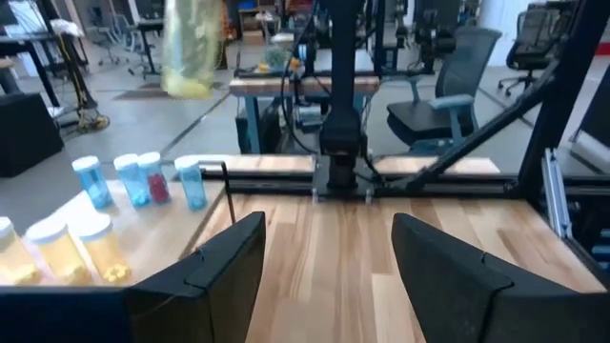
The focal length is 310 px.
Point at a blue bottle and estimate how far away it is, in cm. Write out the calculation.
Location: (86, 166)
Opposite edges: (82, 157), (106, 206)
Span in pixels = sqrt((106 - 82)^2 + (206 - 157)^2) = 55 px
Physical span ≈ 6.4 cm
Distance from the camera = focal length * physical span / span in pixels = 310 * 6.4 / 55 = 36.1 cm
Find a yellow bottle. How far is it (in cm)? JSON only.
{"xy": [48, 233], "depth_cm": 25.2}
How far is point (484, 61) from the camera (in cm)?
173.2
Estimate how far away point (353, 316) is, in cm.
39.6
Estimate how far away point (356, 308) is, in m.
0.407
